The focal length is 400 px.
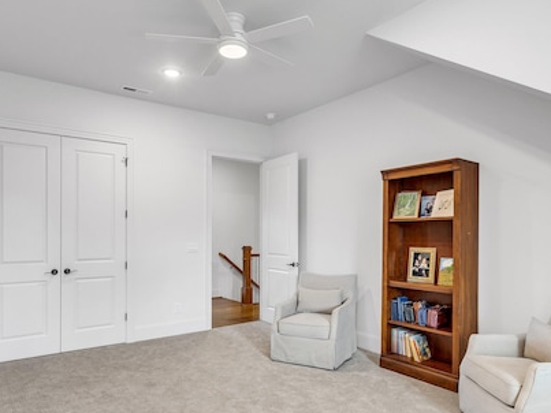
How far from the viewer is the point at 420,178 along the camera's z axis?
12.2 ft

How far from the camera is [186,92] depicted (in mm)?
4373

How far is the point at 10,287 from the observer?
373 centimetres

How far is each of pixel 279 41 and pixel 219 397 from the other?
9.04 ft

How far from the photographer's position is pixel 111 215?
14.2 ft

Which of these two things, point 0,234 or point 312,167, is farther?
point 312,167

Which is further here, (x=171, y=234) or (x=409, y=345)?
(x=171, y=234)

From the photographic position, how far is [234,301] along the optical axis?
7.08 meters

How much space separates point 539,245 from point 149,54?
3414mm

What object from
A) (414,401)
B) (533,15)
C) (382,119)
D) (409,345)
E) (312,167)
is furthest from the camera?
(312,167)

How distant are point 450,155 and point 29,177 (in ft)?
12.9

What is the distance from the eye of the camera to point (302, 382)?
3169 mm

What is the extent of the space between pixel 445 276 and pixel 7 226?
3.99 m

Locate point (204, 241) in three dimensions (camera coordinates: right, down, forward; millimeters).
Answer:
(-878, 440, 4934)

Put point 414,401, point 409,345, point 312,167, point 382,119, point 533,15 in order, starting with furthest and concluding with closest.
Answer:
point 312,167
point 382,119
point 409,345
point 414,401
point 533,15

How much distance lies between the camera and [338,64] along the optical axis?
3713mm

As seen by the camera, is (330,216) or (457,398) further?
(330,216)

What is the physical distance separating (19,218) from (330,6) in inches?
131

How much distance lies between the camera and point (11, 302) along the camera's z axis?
3.73 m

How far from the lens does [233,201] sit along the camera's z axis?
7699 millimetres

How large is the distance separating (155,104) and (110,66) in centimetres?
100

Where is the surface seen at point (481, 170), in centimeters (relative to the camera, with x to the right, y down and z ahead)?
(166, -28, 327)

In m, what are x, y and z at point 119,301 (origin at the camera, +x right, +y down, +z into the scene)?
(-1.70, 1.04, 4.30)
